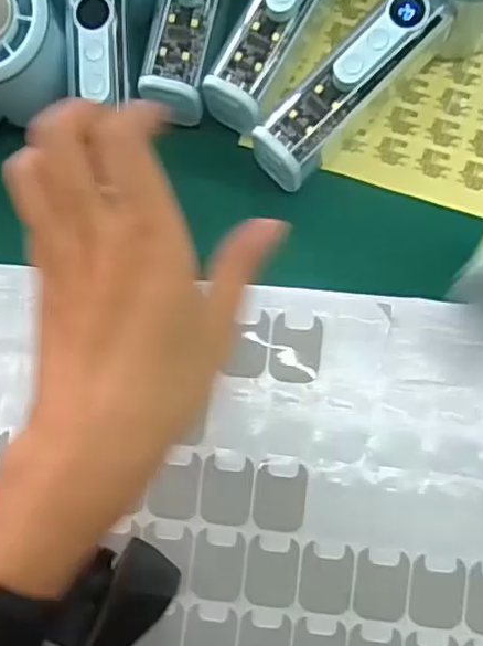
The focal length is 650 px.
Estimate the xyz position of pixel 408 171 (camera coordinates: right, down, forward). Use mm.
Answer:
(85, -74, 351)

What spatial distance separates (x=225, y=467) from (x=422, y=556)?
0.344 ft

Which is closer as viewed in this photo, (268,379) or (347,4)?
(268,379)

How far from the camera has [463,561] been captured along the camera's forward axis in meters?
0.309

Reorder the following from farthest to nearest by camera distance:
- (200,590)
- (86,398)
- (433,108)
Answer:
(433,108), (200,590), (86,398)

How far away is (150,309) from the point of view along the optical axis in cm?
23.7

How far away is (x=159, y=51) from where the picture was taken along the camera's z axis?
32.7cm

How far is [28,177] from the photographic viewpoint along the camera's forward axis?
0.815ft

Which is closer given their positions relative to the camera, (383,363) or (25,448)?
(25,448)

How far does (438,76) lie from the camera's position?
360 mm

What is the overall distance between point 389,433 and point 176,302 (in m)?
0.142

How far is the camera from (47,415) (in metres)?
0.234

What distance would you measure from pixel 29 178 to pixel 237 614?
21.9 centimetres

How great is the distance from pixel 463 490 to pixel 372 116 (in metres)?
0.195

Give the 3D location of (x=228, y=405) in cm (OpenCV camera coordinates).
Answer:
(-0.7, 4.3, 32.5)

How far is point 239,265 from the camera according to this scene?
0.899ft

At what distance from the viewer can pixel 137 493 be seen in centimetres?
24.2

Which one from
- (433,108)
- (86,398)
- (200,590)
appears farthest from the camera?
(433,108)

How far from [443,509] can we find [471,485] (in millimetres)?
18

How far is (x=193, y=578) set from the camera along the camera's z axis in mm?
310

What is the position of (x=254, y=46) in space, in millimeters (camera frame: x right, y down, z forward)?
(5, -128, 328)

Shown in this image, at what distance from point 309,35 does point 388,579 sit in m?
0.277
